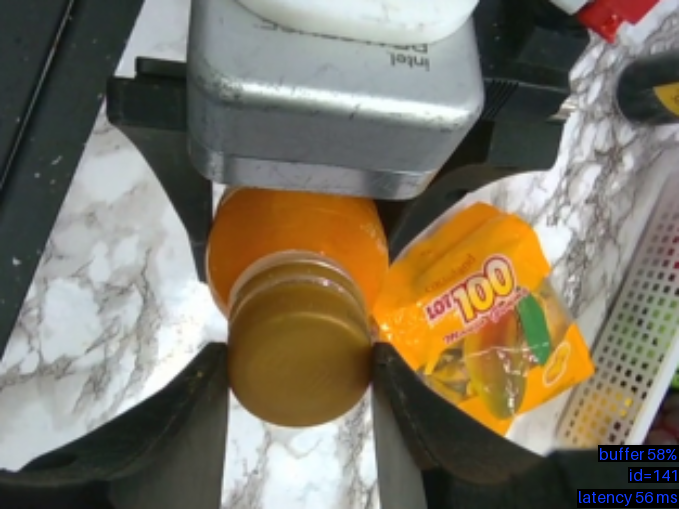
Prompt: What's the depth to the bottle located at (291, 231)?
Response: 0.166 m.

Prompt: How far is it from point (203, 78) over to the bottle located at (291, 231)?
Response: 0.097 m.

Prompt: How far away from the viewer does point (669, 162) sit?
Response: 0.504 m.

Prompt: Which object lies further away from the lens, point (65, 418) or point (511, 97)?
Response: Point (65, 418).

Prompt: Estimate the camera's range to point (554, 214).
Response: 0.474 m.

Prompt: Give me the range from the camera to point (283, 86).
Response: 0.071 m.

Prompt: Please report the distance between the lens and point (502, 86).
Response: 0.083 m.

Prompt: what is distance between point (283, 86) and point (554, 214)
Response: 0.446 m.

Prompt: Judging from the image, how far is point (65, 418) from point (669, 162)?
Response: 0.542 m.

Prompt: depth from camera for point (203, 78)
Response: 0.070 m.

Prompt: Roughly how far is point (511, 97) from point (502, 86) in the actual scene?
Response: 0.003 m.

